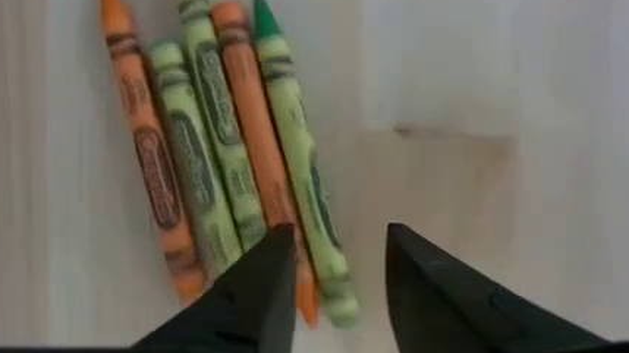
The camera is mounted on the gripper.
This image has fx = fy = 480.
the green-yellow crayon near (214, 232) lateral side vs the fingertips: left
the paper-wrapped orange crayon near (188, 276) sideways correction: left 43 millimetres
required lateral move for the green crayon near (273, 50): left
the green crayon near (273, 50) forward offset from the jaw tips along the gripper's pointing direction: 35 millimetres
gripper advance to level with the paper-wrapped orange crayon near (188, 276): 17 millimetres
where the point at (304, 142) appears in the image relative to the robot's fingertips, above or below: above
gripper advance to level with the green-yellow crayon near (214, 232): 20 millimetres
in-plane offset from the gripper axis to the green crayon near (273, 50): left 19 millimetres, up 41 millimetres
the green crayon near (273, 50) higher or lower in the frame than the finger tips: higher
